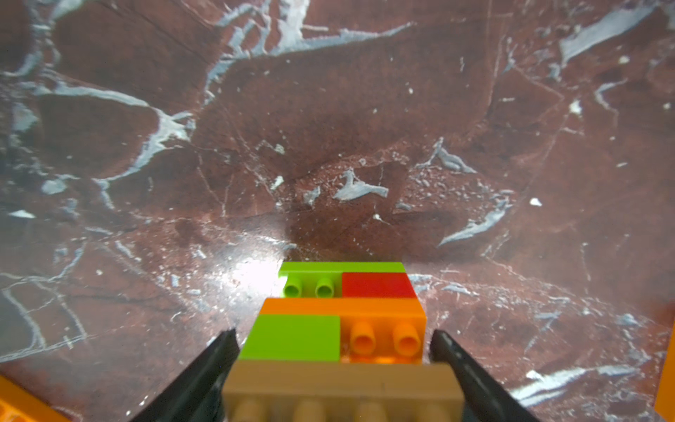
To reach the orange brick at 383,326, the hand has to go right.
